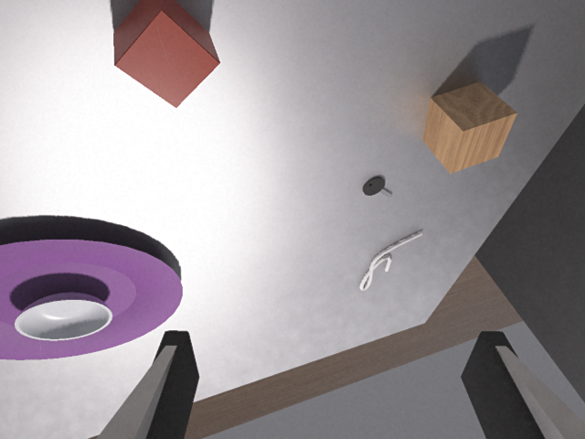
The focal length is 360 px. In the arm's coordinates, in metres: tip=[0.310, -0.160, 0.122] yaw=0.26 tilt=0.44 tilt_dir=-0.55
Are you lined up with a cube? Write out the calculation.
Cube: pixel (164, 49)
Where the gripper would land: (205, 17)
Gap right in the picture ≈ -0.027 m
Gap up in the picture ≈ 0.002 m
Picture right, in the arm's axes = (cos(yaw), sin(yaw)) = (cos(0.26), sin(0.26)) = (0.966, 0.257)
Picture up, in the arm's axes = (-sin(yaw), cos(yaw)) = (-0.257, 0.966)
Move = gap right × picture right + gap up × picture up = -0.027 × (0.966, 0.257) + 0.002 × (-0.257, 0.966) = (-0.027, -0.005) m
New position = tip + move = (0.310, -0.160) + (-0.027, -0.005) = (0.283, -0.165) m
Length of the move = √((-0.027)² + (-0.005)²) = 0.027 m
Lined up (within 0.02 m)? 0.027 ≥ 0.02, so no
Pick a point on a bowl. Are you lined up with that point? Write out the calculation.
Bowl: pixel (63, 316)
Where the gripper would land: (205, 17)
Gap right in the picture ≈ -0.207 m
Gap up in the picture ≈ -0.276 m
Picture right, in the arm's axes = (cos(yaw), sin(yaw)) = (cos(0.26), sin(0.26)) = (0.966, 0.257)
Picture up, in the arm's axes = (-sin(yaw), cos(yaw)) = (-0.257, 0.966)
Move = gap right × picture right + gap up × picture up = -0.207 × (0.966, 0.257) + (-0.276) × (-0.257, 0.966) = (-0.129, -0.320) m
New position = tip + move = (0.310, -0.160) + (-0.129, -0.320) = (0.181, -0.480) m
Length of the move = √((-0.129)² + (-0.320)²) = 0.345 m
Lined up (within 0.02 m)? 0.345 ≥ 0.02, so no
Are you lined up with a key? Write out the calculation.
Key: pixel (376, 187)
Where the gripper would land: (205, 17)
Gap right in the picture ≈ 0.152 m
Gap up in the picture ≈ -0.192 m
Picture right, in the arm's axes = (cos(yaw), sin(yaw)) = (cos(0.26), sin(0.26)) = (0.966, 0.257)
Picture up, in the arm's axes = (-sin(yaw), cos(yaw)) = (-0.257, 0.966)
Move = gap right × picture right + gap up × picture up = 0.152 × (0.966, 0.257) + (-0.192) × (-0.257, 0.966) = (0.196, -0.146) m
New position = tip + move = (0.310, -0.160) + (0.196, -0.146) = (0.506, -0.306) m
Length of the move = √(0.196² + (-0.146)²) = 0.244 m
Lined up (within 0.02 m)? 0.244 ≥ 0.02, so no
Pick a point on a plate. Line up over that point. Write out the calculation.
Plate: pixel (30, 272)
Where the gripper would land: (205, 17)
Gap right in the picture ≈ -0.196 m
Gap up in the picture ≈ -0.194 m
Picture right, in the arm's axes = (cos(yaw), sin(yaw)) = (cos(0.26), sin(0.26)) = (0.966, 0.257)
Picture up, in the arm's axes = (-sin(yaw), cos(yaw)) = (-0.257, 0.966)
Move = gap right × picture right + gap up × picture up = -0.196 × (0.966, 0.257) + (-0.194) × (-0.257, 0.966) = (-0.139, -0.238) m
New position = tip + move = (0.310, -0.160) + (-0.139, -0.238) = (0.171, -0.398) m
Length of the move = √((-0.139)² + (-0.238)²) = 0.276 m
Lined up to begin with (within 0.02 m)? 0.276 ≥ 0.02, so no
